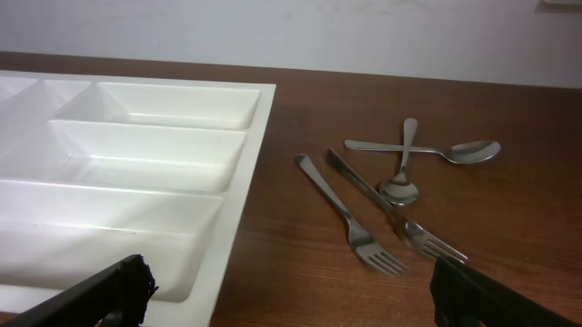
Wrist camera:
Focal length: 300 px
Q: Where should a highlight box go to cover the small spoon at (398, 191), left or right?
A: right
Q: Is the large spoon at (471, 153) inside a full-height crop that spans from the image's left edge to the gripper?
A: no
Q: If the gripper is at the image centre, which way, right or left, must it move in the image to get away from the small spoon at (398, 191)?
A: left
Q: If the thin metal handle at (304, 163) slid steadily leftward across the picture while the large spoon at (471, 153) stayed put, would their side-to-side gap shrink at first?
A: no
